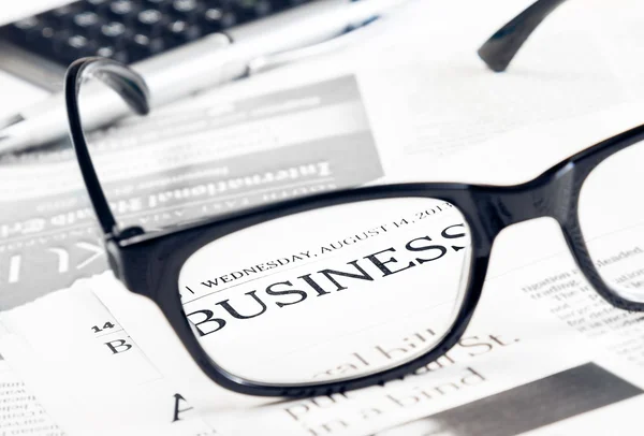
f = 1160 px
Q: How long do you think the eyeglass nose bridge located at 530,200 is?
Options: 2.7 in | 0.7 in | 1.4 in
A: 0.7 in
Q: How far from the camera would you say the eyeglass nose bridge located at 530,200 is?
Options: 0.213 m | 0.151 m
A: 0.213 m
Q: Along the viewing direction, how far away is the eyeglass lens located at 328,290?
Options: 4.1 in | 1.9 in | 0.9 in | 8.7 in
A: 8.7 in
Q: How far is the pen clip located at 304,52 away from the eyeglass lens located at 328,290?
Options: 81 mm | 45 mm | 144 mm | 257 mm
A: 81 mm
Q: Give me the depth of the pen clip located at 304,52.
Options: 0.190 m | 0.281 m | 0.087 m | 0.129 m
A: 0.281 m
